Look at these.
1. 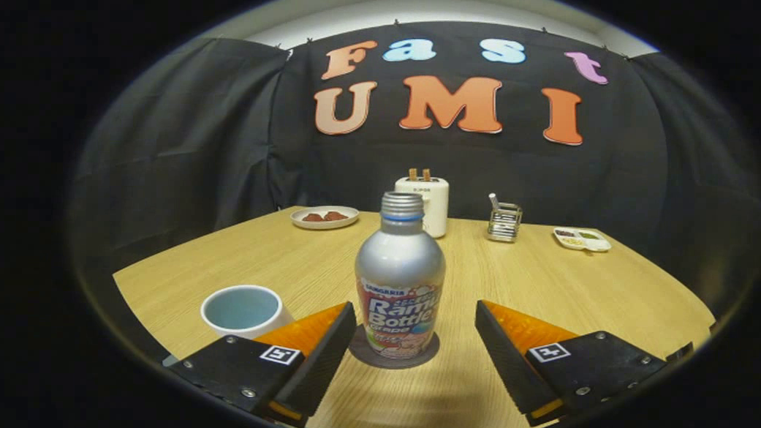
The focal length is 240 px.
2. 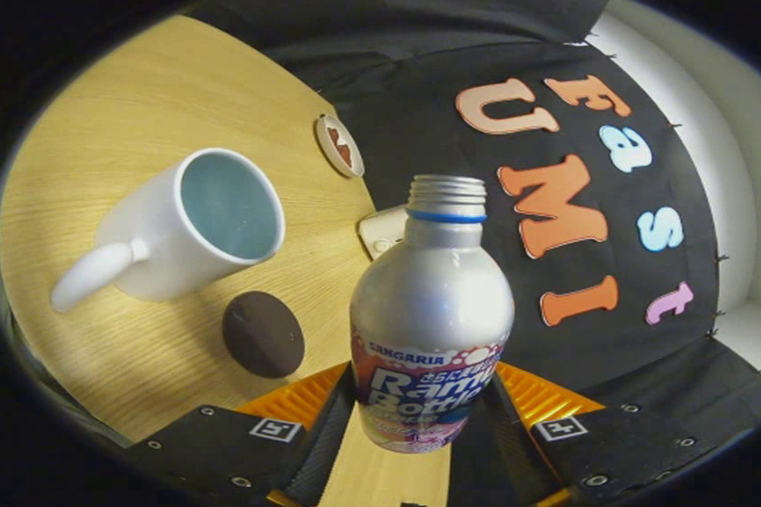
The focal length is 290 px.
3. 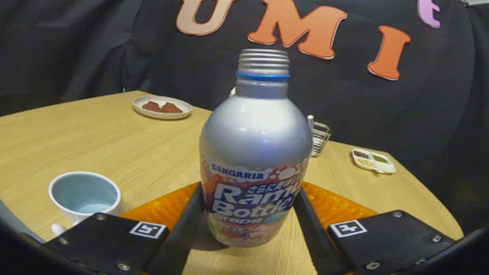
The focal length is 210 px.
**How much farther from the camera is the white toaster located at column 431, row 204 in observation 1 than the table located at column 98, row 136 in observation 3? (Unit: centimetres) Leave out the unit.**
17.8

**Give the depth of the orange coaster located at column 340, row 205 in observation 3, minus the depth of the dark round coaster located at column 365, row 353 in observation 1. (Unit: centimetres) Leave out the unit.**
-9.9

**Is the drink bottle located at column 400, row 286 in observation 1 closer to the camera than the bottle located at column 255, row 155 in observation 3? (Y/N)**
N

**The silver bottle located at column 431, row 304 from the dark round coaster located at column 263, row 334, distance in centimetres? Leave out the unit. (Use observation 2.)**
20.0

